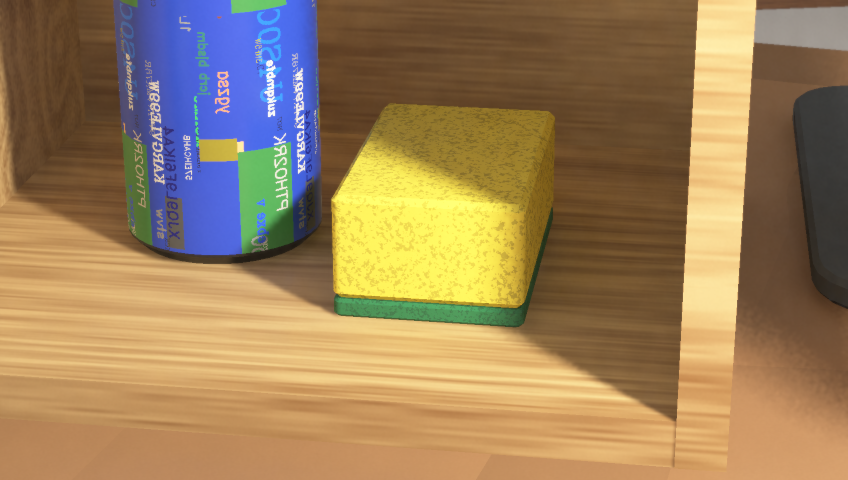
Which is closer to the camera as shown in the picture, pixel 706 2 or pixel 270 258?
pixel 706 2

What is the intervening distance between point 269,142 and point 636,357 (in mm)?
140

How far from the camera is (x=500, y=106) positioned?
2.448 feet

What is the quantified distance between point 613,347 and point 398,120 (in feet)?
0.39

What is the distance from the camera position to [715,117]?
502 millimetres

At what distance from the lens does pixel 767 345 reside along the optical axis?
616mm

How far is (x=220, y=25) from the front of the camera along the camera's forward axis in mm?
606

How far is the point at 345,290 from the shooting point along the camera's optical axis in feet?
1.96

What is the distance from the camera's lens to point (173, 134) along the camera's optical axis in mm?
622

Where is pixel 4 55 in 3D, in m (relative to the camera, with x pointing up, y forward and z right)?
(0.065, 0.684, -0.148)

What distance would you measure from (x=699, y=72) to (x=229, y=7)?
0.17m

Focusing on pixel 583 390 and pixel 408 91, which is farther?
pixel 408 91

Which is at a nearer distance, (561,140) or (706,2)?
(706,2)

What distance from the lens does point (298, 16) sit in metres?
0.62

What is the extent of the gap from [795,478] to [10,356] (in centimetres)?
23.1

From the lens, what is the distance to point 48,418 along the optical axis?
0.57 metres

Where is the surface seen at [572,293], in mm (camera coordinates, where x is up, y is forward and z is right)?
(-17, 618, 47)
